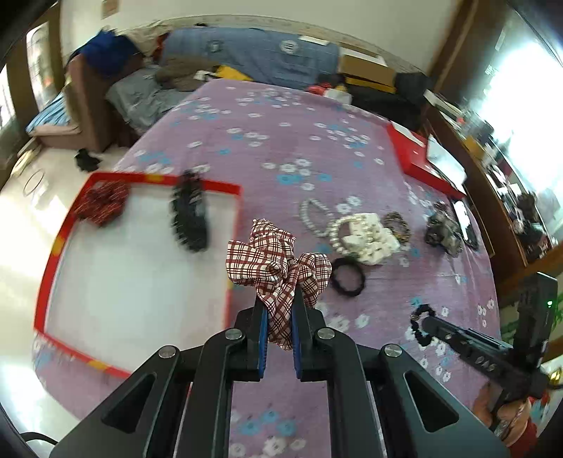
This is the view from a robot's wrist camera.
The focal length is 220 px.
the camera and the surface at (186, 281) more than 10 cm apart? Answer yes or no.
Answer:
Yes
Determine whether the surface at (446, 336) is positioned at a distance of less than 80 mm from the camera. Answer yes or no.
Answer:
No
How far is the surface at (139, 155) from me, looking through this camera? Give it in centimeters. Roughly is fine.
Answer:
Approx. 32 cm
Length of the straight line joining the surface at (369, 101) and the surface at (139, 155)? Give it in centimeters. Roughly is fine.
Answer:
Approx. 124 cm
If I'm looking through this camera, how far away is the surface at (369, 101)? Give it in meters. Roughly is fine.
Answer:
Approx. 1.03 m
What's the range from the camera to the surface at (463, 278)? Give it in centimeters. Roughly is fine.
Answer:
Approx. 33 cm
